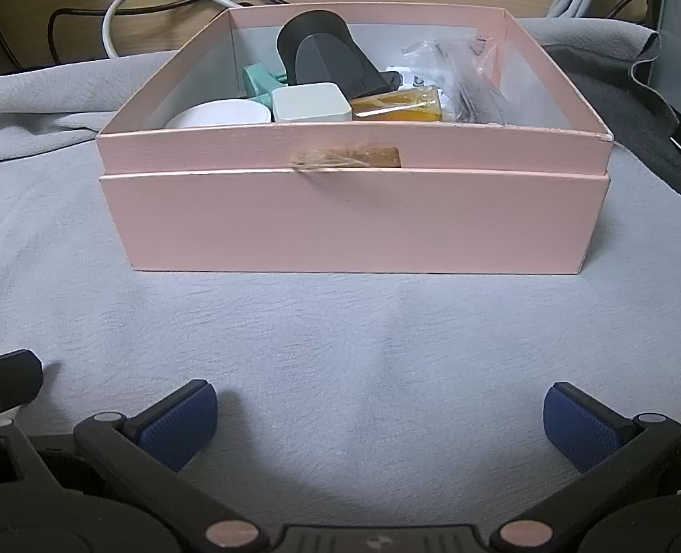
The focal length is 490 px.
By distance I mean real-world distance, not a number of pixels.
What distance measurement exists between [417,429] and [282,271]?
0.297ft

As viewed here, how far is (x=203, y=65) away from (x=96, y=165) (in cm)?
9.7

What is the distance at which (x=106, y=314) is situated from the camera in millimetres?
196

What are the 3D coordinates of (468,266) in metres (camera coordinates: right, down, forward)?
(0.052, -0.004, 0.201)

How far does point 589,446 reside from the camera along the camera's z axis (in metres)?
0.10

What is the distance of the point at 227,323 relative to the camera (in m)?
0.19

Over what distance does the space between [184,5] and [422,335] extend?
1.283 feet

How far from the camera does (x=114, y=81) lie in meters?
0.33

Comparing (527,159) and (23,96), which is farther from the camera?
(23,96)

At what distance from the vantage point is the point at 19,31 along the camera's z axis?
413 millimetres

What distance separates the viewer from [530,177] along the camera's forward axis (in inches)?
6.73

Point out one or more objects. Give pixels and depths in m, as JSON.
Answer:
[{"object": "grey cloth", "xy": [5, 273], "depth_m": 0.218}, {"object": "white block", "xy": [311, 104], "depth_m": 0.227}, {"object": "black cone", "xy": [329, 62], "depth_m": 0.278}, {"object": "pink box", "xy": [356, 226], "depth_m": 0.191}]

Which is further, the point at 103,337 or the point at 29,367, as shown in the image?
the point at 103,337

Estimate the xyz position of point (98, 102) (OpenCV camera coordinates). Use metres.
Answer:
(-0.186, -0.130, 0.331)

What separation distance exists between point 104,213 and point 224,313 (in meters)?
0.11

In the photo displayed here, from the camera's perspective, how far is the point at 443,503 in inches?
5.15

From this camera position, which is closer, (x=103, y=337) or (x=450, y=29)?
(x=103, y=337)

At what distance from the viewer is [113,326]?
0.19 metres
